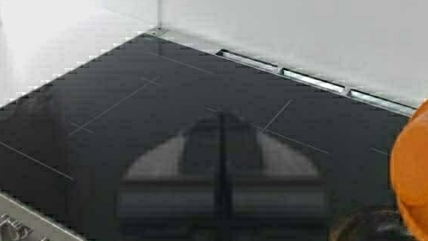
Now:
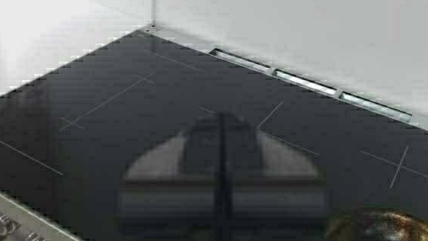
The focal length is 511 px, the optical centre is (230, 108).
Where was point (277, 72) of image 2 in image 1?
[285, 72]
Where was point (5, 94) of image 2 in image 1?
[16, 100]
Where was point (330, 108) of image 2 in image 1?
[338, 107]
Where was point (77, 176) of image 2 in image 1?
[87, 181]
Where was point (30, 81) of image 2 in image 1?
[37, 88]
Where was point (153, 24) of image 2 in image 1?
[159, 27]
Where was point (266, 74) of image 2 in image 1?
[274, 73]
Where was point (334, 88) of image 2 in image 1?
[343, 86]
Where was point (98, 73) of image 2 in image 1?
[106, 78]
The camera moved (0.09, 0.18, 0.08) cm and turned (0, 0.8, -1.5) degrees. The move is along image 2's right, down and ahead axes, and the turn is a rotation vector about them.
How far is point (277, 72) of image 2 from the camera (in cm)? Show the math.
Same point in image 1: (285, 72)
Lens distortion: small
Without the rotation = (285, 72) rotated by (0, -0.8, 1.5) degrees = (279, 73)
Shift in x = 279 - 277 = 2 px, too small to triangulate
Depth ≈ 101.9 cm
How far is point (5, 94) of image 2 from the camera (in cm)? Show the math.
Same point in image 1: (16, 100)
Lens distortion: small
Without the rotation = (16, 100) rotated by (0, -0.8, 1.5) degrees = (8, 94)
Shift in x = 8 - 5 = 3 px, too small to triangulate
Depth ≈ 83.6 cm
